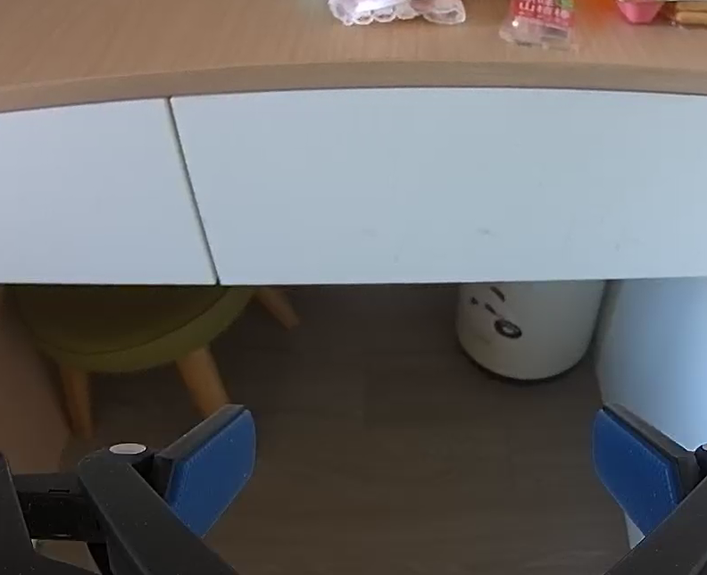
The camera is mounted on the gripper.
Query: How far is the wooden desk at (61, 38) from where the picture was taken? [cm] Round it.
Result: 39 cm
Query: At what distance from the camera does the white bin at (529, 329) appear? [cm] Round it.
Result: 103 cm
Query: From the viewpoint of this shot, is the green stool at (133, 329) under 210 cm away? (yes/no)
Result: yes
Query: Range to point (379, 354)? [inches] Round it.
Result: 47 in
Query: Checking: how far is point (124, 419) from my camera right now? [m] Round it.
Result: 1.12 m
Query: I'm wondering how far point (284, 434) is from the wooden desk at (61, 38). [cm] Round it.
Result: 82 cm
